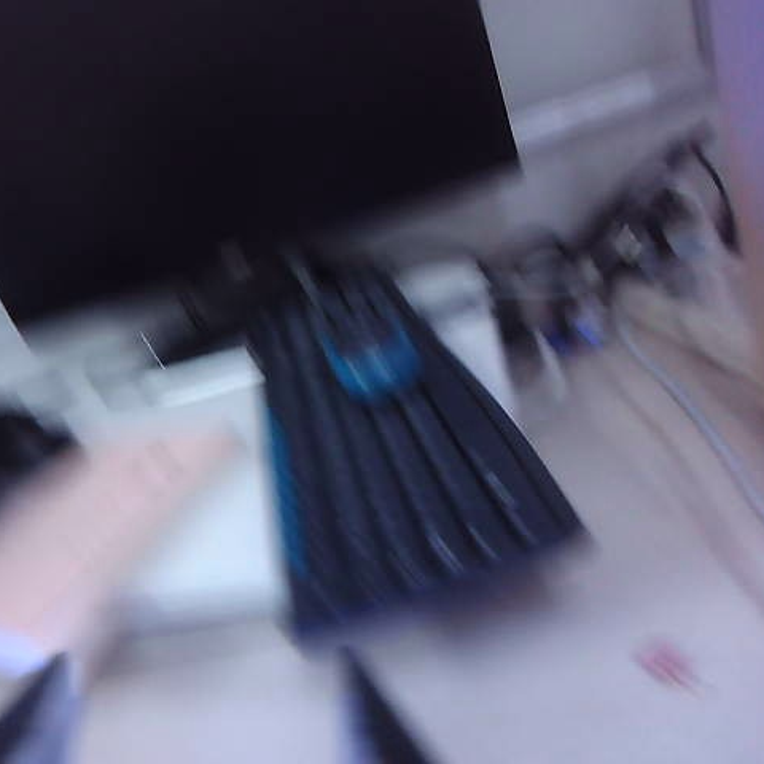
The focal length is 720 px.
What side-to-side motion aligns the claw with the book at pixel (83, 527)?
13.6 cm left
what's the forward distance to the book at pixel (83, 527) from the fingertips along the approach axis
around 31.3 cm
